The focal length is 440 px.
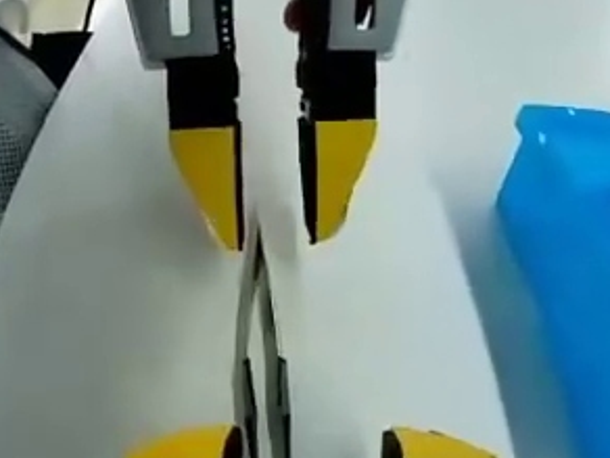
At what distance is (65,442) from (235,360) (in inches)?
2.81

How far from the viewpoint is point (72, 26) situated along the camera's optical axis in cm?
190.1

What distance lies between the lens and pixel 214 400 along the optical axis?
0.14 meters

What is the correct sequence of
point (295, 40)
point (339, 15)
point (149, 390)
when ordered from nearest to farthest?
1. point (339, 15)
2. point (149, 390)
3. point (295, 40)

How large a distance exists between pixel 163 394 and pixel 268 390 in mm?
37

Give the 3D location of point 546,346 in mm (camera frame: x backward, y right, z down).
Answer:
(-157, 98, 48)

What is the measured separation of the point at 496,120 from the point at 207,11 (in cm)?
19.5

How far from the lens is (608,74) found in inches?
12.10

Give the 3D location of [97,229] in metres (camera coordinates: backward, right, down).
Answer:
(-0.186, -0.095, 0.000)

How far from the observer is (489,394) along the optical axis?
5.73 inches

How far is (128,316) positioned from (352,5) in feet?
0.45

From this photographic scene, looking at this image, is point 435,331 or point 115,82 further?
point 115,82

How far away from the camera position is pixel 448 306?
0.17m

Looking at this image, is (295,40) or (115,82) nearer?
(115,82)

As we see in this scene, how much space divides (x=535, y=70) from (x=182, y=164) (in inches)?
11.29

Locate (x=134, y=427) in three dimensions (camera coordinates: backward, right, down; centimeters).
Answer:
(-13.4, -5.9, 6.9)

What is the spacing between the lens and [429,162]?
220 millimetres

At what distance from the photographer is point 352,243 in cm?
18.7

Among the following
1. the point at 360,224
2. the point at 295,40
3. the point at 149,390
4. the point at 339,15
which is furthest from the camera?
the point at 295,40

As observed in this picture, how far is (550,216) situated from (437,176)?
69 millimetres

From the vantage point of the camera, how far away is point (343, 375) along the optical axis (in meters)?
0.15

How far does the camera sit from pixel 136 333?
15.7 centimetres

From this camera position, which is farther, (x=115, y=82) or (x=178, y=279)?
(x=115, y=82)
